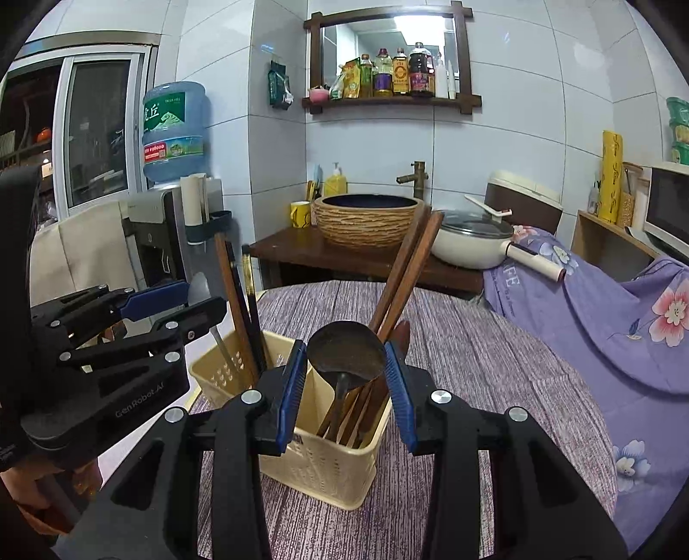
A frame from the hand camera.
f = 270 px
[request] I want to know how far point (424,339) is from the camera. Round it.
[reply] Around 43 cm.
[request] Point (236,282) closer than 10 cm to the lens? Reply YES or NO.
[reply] NO
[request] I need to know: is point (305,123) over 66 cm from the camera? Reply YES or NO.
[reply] YES
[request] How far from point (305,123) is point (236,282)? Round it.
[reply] ~116 cm
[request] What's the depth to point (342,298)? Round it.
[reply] 56 cm from the camera.
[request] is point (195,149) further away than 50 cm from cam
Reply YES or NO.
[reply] YES
